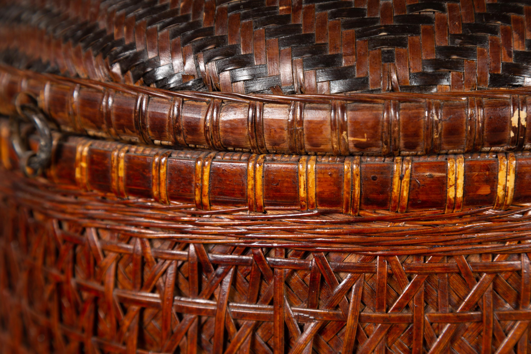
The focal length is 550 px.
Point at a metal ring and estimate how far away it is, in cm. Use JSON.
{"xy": [21, 136], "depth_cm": 21.1}
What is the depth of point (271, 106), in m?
0.172
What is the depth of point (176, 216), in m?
0.182
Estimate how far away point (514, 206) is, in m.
0.169
